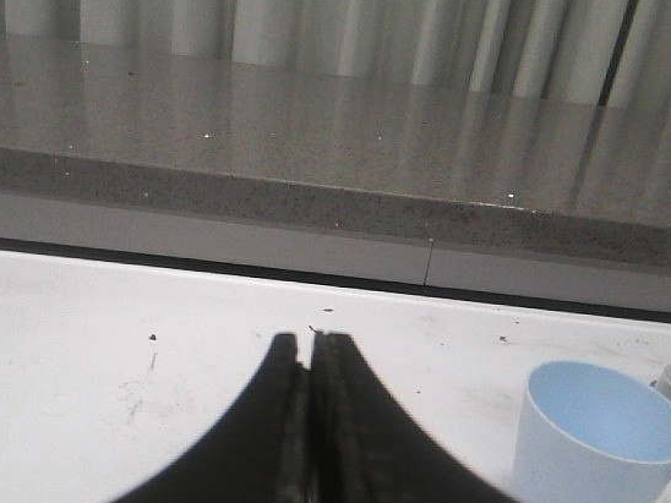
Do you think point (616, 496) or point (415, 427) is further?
point (616, 496)

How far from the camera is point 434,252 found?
54.9 cm

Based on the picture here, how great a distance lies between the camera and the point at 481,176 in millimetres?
597

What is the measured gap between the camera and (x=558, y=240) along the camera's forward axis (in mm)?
534

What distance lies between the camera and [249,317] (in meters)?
0.49

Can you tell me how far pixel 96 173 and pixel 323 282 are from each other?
223mm

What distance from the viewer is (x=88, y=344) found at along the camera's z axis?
0.43 m

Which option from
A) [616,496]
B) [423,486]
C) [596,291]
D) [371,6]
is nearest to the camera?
[423,486]

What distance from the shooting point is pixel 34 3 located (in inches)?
41.67

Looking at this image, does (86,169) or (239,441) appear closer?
(239,441)

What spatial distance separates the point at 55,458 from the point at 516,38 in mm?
1035

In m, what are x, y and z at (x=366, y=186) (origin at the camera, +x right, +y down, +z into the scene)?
(0.027, -0.057, 0.526)

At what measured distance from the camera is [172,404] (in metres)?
0.38

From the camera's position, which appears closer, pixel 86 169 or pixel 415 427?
pixel 415 427

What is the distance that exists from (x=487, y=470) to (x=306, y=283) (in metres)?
0.25

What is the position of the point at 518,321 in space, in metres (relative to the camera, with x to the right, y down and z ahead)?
(0.162, 0.062, 0.540)

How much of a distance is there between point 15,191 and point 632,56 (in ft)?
3.38

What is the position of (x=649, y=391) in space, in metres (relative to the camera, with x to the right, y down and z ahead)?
(0.162, 0.072, 0.320)

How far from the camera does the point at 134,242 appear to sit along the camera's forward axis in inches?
21.36

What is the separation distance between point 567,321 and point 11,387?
1.472 feet

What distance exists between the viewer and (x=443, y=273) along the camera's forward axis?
0.56 m

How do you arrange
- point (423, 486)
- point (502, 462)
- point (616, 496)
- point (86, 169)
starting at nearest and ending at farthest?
point (423, 486) < point (616, 496) < point (502, 462) < point (86, 169)

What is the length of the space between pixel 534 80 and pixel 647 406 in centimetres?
90.5
